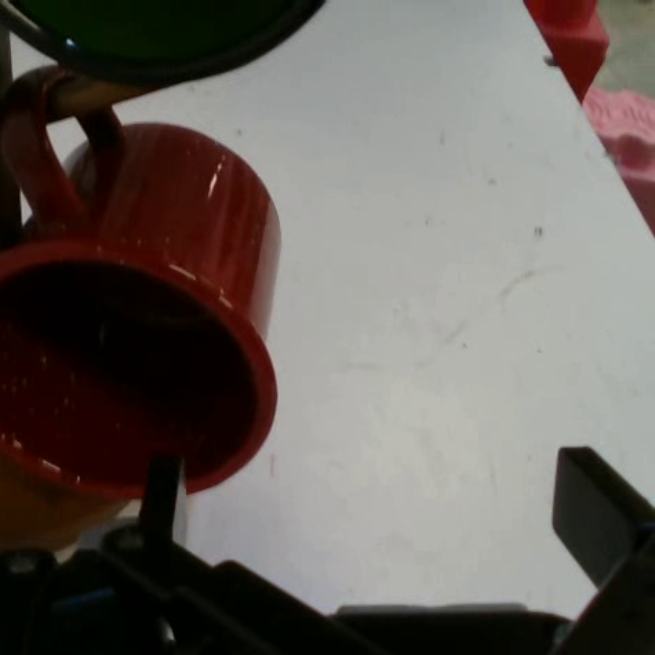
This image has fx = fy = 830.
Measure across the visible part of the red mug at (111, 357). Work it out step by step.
True size ≈ 12.4 cm
Opposite edges: (76, 488), (175, 125)
Size in pixels = sqrt((175 - 76)^2 + (488 - 125)^2) = 376 px
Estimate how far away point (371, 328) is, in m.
0.40
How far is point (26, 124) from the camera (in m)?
0.23
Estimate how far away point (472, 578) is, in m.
0.31
